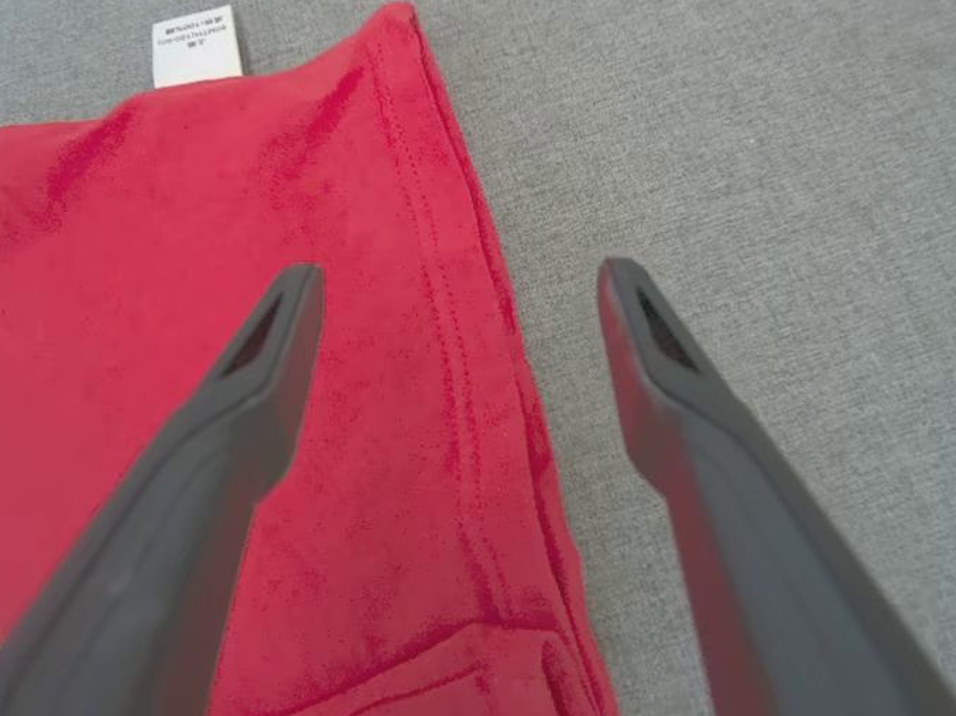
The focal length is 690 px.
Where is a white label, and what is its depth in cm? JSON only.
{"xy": [196, 47], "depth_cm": 21.5}
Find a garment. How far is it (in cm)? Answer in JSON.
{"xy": [7, 339], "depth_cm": 19.0}
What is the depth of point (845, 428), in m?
0.166
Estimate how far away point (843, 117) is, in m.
0.193
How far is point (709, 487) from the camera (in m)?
0.072
